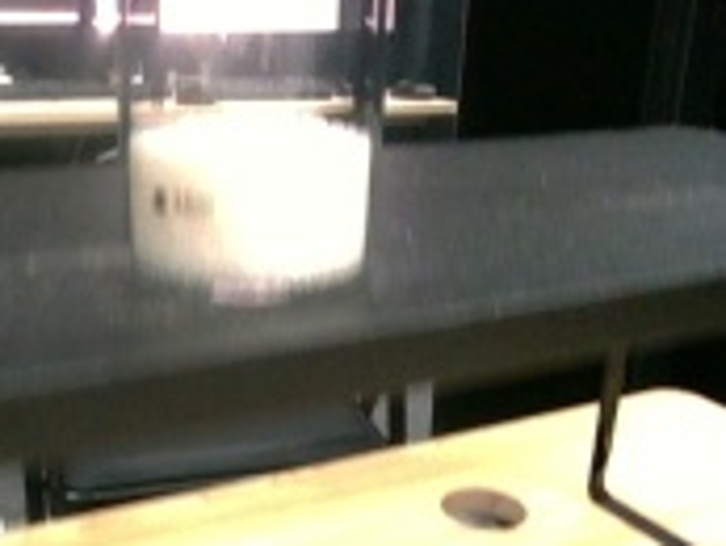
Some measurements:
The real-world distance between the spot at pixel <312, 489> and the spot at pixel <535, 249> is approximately 21.1 centimeters.
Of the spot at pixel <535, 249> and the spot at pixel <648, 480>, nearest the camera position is the spot at pixel <535, 249>.
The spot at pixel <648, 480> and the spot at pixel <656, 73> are 105.5 centimeters apart.
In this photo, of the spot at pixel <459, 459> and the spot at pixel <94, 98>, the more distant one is the spot at pixel <94, 98>.
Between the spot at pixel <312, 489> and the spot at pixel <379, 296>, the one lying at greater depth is the spot at pixel <312, 489>.
